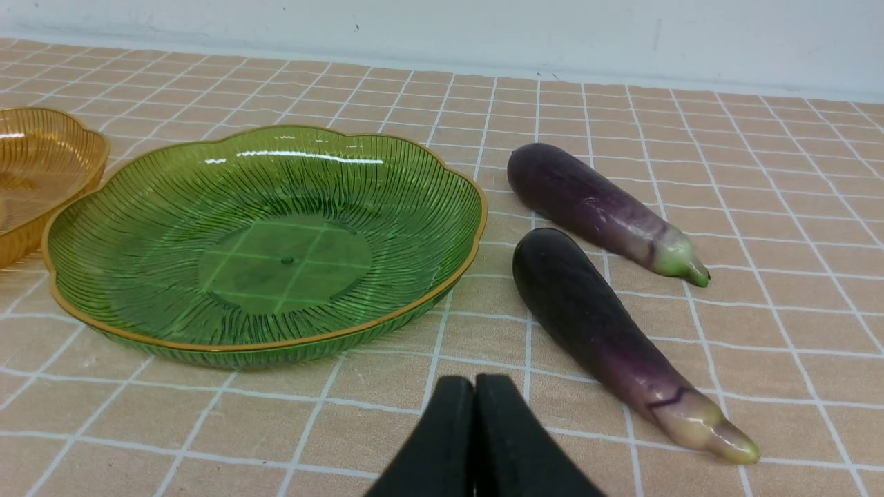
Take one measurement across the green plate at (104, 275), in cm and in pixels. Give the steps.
Physical size ≈ 23.4 cm
Edges: (51, 288), (486, 205)
Size in pixels = √((486 − 51)² + (288 − 205)²) = 443 px
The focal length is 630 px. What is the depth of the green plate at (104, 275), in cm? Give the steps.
Distance = focal length × physical size / size in pixels = 630 × 23.4 / 443 = 33.3 cm
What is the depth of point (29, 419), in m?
0.290
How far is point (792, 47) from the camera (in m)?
0.672
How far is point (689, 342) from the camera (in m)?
0.353
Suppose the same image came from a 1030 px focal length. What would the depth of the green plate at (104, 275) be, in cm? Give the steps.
Distance = focal length × physical size / size in pixels = 1030 × 23.4 / 443 = 54.4 cm
